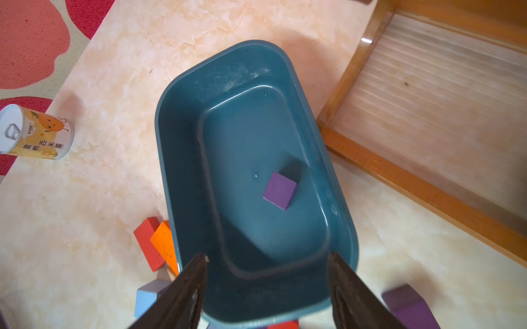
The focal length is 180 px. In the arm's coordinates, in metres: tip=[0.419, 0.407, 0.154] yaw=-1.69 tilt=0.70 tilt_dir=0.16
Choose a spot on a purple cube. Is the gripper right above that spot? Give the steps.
Purple cube: at (280, 187)
Going straight down, the gripper lands at: (289, 229)
Offset right in the picture ≈ -0.005 m
Offset up in the picture ≈ 0.043 m
Picture right, in the arm's axes = (cos(yaw), sin(yaw)) = (cos(-1.69), sin(-1.69)) = (-0.119, -0.993)
Picture up, in the arm's axes = (-sin(yaw), cos(yaw)) = (0.993, -0.119)
Move = offset right × picture right + offset up × picture up = -0.005 × (-0.119, -0.993) + 0.043 × (0.993, -0.119) = (0.043, 0.000) m
Target = tip + move = (0.419, 0.407) + (0.043, 0.000) = (0.462, 0.407) m
Distance to move = √(0.043² + 0.000²) = 0.043 m
Lined up (within 0.02 m)? 0.043 ≥ 0.02, so no
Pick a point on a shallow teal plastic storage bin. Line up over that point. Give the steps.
Shallow teal plastic storage bin: at (237, 130)
Going straight down, the gripper lands at: (289, 229)
Offset right in the picture ≈ -0.069 m
Offset up in the picture ≈ 0.117 m
Picture right, in the arm's axes = (cos(yaw), sin(yaw)) = (cos(-1.69), sin(-1.69)) = (-0.119, -0.993)
Picture up, in the arm's axes = (-sin(yaw), cos(yaw)) = (0.993, -0.119)
Move = offset right × picture right + offset up × picture up = -0.069 × (-0.119, -0.993) + 0.117 × (0.993, -0.119) = (0.124, 0.055) m
Target = tip + move = (0.419, 0.407) + (0.124, 0.055) = (0.543, 0.462) m
Distance to move = √(0.124² + 0.055²) = 0.136 m
Lined up before moving (within 0.02 m)? 0.136 ≥ 0.02, so no
